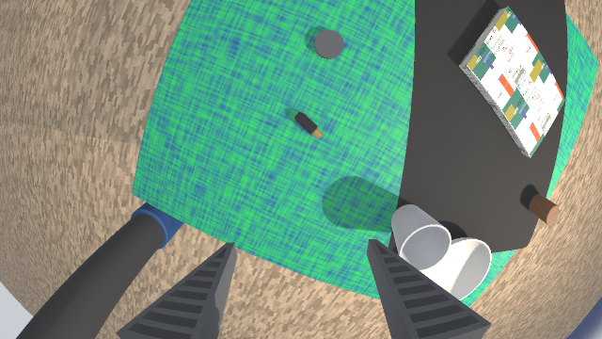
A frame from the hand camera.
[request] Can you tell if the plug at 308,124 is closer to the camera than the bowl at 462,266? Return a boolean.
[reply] True
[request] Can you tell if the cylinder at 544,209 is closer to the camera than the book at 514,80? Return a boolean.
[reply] False
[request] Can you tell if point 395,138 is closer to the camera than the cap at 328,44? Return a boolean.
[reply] False
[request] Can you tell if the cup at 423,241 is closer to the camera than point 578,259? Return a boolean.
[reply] True
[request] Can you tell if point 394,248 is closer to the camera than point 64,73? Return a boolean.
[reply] True
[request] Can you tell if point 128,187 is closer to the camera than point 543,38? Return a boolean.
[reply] False
